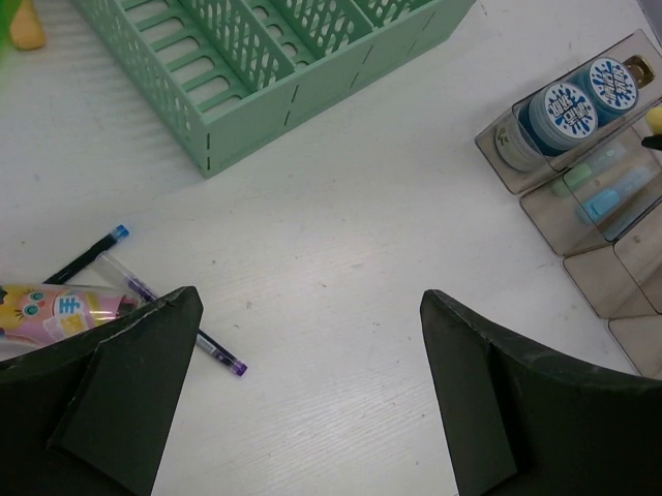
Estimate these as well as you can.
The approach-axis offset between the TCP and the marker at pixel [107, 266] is 10.4 cm.
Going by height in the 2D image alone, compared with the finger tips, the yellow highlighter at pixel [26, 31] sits higher.
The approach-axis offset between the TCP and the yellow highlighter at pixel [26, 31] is 25.6 cm.
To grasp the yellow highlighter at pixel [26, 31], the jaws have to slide left.
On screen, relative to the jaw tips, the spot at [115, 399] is lower.
